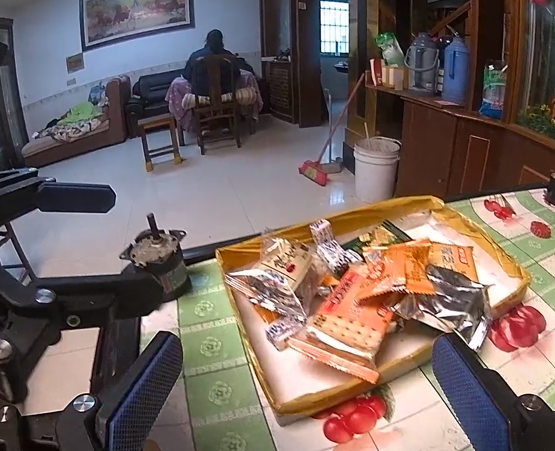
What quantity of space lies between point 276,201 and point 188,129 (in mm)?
1654

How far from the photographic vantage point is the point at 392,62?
1731mm

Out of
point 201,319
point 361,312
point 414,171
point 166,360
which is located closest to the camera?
point 166,360

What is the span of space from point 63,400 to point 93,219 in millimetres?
1529

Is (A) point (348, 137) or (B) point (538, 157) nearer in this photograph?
(B) point (538, 157)

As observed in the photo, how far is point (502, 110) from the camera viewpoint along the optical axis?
1165 millimetres

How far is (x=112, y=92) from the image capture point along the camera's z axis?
3792 millimetres

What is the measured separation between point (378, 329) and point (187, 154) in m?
3.27

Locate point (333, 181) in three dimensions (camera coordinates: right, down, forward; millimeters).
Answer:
(424, -338, 2416)

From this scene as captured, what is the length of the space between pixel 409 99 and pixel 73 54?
4981 mm

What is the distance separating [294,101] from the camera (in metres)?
3.79

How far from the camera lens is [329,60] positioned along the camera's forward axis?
4420 mm

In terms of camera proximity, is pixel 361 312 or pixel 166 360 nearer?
pixel 166 360

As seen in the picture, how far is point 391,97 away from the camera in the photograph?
1968 millimetres

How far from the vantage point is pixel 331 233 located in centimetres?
35.4

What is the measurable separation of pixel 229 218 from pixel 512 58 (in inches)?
71.34

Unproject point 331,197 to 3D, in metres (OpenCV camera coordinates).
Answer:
(0.366, -0.192, 2.171)

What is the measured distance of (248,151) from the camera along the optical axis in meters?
3.13

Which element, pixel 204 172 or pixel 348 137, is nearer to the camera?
pixel 348 137

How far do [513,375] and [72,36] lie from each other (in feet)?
19.09

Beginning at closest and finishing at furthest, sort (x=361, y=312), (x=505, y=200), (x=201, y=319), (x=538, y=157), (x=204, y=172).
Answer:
1. (x=361, y=312)
2. (x=201, y=319)
3. (x=505, y=200)
4. (x=538, y=157)
5. (x=204, y=172)

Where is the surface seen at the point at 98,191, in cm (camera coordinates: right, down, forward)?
(-11.5, -2.3, 18.4)

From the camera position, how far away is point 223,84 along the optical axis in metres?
3.02
